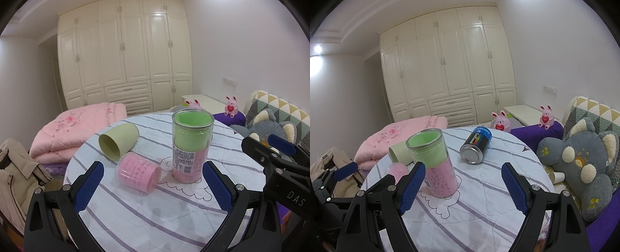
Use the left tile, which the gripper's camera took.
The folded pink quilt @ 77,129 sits eighty-one centimetres from the camera.
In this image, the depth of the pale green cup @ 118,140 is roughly twenty-seven centimetres.
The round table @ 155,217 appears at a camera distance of sixteen centimetres.
